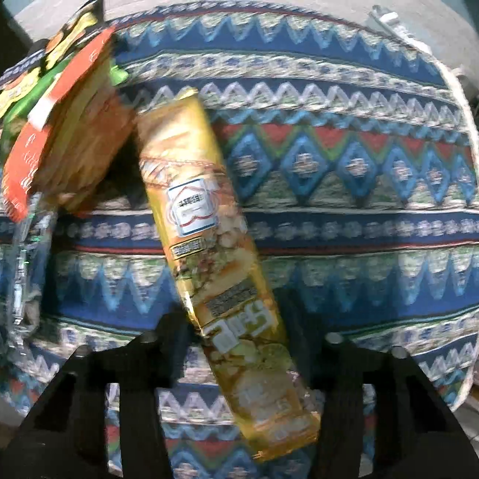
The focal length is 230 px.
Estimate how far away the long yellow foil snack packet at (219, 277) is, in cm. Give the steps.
Real size ~ 4.1 cm
Endpoints: (178, 293), (260, 262)
Size in pixels = sqrt((260 - 178)**2 + (293 - 262)**2) = 88 px
Depth = focal length * real size / size in pixels = 230 * 4.1 / 88 = 10.7 cm
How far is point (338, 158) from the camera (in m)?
0.131
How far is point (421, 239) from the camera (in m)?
0.122
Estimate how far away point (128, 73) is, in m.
0.131
